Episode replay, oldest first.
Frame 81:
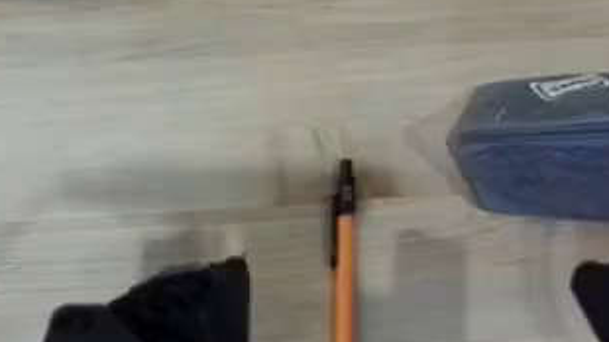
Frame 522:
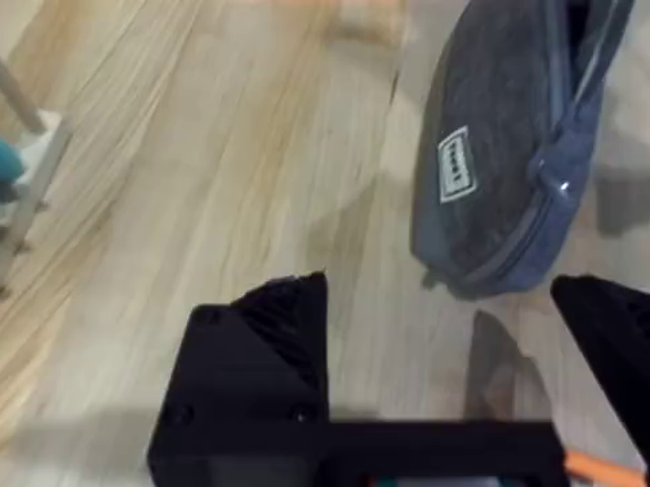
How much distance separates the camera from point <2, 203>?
0.238 m
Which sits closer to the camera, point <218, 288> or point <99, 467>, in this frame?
point <99, 467>
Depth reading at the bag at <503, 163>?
0.227 m
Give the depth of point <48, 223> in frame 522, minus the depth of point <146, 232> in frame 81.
-0.155 m
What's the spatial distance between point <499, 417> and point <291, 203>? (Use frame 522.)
0.157 m
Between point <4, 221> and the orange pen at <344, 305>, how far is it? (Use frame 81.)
0.202 m
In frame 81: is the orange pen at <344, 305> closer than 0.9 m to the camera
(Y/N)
Y
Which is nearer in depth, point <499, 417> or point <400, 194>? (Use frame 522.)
point <499, 417>
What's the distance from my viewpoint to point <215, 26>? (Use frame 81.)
0.428 m
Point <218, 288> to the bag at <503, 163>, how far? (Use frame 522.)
0.152 m
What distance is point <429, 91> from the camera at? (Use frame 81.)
0.443 m
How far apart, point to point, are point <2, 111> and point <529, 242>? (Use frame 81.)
0.322 m
